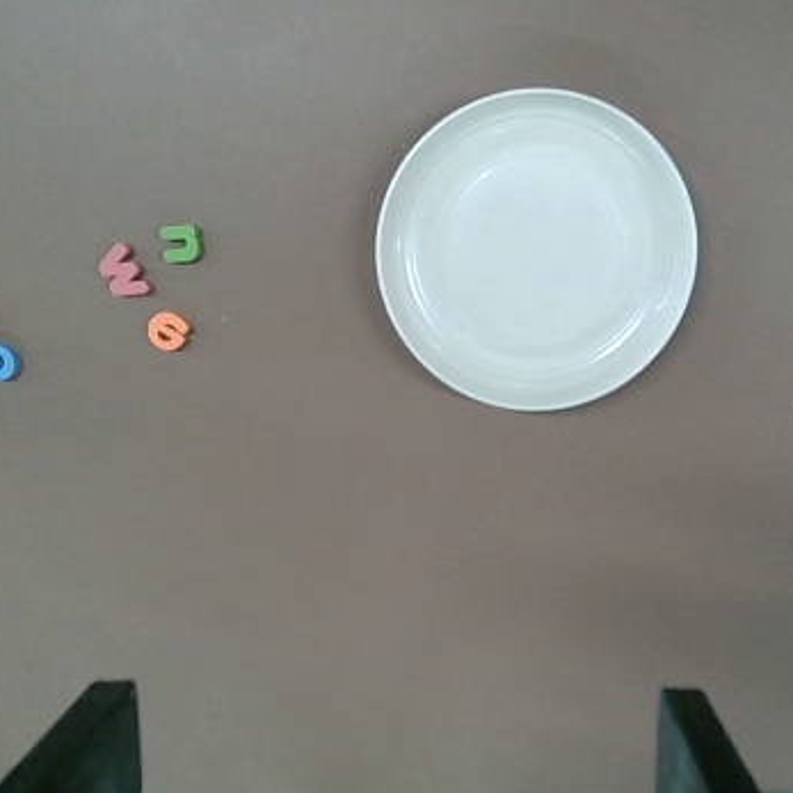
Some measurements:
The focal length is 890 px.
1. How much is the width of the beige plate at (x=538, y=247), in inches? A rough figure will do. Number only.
8
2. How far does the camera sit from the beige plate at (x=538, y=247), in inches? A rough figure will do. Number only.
22
